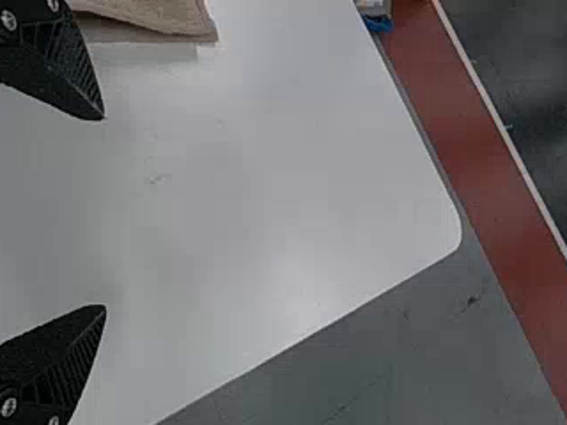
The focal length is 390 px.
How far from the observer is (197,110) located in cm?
29.3

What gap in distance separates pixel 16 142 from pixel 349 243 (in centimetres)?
25.6

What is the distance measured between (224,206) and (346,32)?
0.939 ft

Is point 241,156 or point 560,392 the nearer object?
point 241,156

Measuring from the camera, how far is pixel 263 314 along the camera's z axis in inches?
10.53

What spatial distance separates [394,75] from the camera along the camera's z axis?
2.152 metres

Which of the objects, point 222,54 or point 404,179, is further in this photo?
point 404,179

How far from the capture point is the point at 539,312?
212.3cm

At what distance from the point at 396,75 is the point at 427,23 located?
75.6cm

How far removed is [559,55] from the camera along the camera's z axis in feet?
13.108

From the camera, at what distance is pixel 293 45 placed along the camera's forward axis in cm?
38.5

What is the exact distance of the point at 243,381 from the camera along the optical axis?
1.123m

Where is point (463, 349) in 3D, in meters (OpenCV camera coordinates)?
(0.767, 0.589, 1.701)

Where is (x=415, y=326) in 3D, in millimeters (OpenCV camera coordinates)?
(525, 458, 1581)

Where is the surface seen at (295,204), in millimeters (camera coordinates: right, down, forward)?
(9, -7, 317)

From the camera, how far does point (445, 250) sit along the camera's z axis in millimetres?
410

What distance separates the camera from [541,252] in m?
2.361

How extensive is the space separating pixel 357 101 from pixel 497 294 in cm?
192.8

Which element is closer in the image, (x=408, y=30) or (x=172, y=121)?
(x=172, y=121)

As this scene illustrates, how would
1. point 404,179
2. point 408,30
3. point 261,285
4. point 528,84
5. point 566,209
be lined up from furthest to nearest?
point 528,84
point 566,209
point 408,30
point 404,179
point 261,285

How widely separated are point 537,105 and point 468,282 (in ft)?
6.904

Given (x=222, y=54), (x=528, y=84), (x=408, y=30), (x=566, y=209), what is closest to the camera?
(x=222, y=54)

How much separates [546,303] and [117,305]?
2.536m
